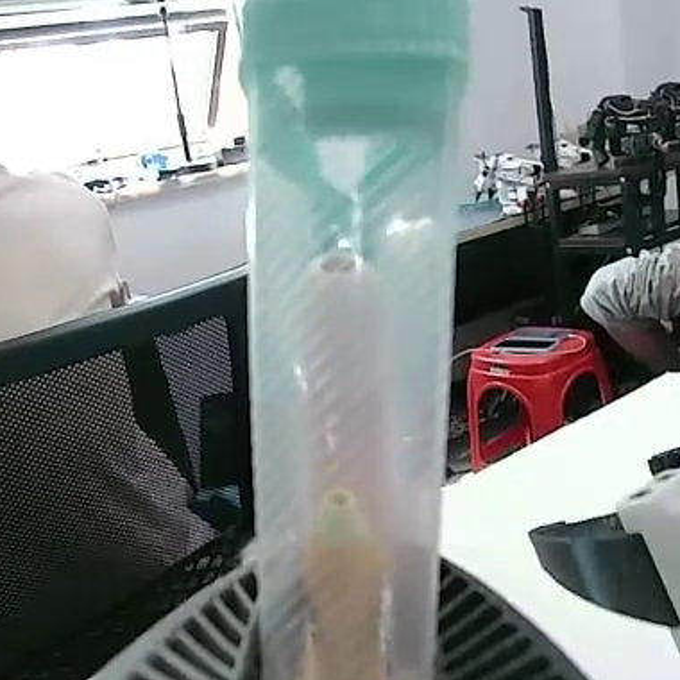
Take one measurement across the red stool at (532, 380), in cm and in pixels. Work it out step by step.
Real size ≈ 32.9 cm
Edge pixels: (468, 414), (597, 347)
Size in pixels = √((597 - 468)² + (414 - 347)²) = 145 px
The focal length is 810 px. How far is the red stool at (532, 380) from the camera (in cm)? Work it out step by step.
Distance from the camera = focal length × real size / size in pixels = 810 × 32.9 / 145 = 183.8 cm
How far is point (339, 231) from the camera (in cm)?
11.9
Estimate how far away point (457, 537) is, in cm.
61.2
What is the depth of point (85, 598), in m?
0.680
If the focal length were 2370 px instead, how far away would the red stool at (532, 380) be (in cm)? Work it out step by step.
Distance from the camera = focal length × real size / size in pixels = 2370 × 32.9 / 145 = 537.7 cm
